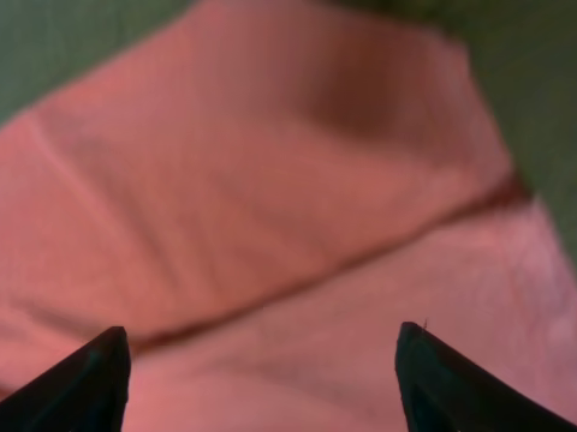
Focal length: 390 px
Do you think the spot at (x=292, y=373) or the spot at (x=51, y=17) is closer to the camera? Answer in JSON. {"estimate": "spot at (x=292, y=373)"}
Do you think the spot at (x=148, y=247) or the spot at (x=392, y=369) is closer to the camera? Answer in JSON. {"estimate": "spot at (x=392, y=369)"}
How far is the spot at (x=516, y=268) from where the picture was taken in centimeters? A rough figure will do. Answer in JSON. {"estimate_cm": 21}
What's the camera's distance to the spot at (x=537, y=261) in centimeters? A rough figure will do. Answer in JSON. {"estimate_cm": 20}
